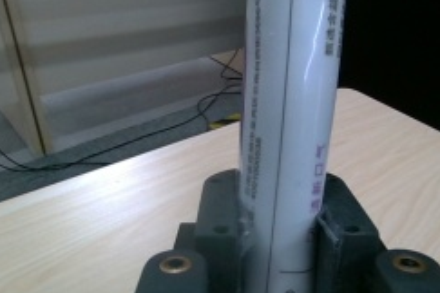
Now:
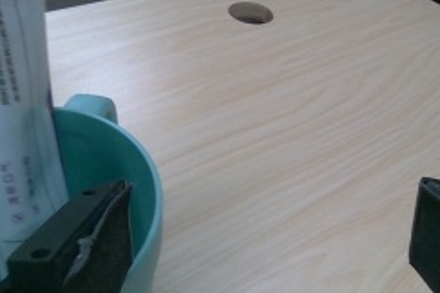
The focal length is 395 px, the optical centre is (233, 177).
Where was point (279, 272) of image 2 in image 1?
out of view
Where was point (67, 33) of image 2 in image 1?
[120, 189]
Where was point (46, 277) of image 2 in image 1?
on the gripper
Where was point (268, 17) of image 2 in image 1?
hidden
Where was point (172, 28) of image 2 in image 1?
[208, 176]
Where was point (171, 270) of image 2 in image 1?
out of view
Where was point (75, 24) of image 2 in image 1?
[125, 179]
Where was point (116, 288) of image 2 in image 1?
on the gripper
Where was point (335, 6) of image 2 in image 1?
[346, 140]
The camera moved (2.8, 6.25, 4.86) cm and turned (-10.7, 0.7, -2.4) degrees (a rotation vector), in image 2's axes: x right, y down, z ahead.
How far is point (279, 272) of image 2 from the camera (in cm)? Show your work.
Same point in image 1: out of view, so can't triangulate
Depth by eye ~ 22.5 cm
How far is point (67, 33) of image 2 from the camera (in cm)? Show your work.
Same point in image 1: (120, 189)
Lens distortion: small
Without the rotation = (120, 189) rotated by (10.7, -0.7, 2.4) degrees = (114, 110)
Shift in y = 110 - 33 = 77 px
Pixels from centre = 110 - 177 = -67 px
Depth = (focal length * move down - pixels from centre * move ahead) / shift = (395 * 6.25 - (-67) * 4.86) / 77 = (2468.75 - (-325.62)) / 77 = 2794.37 / 77 = 36.3 cm
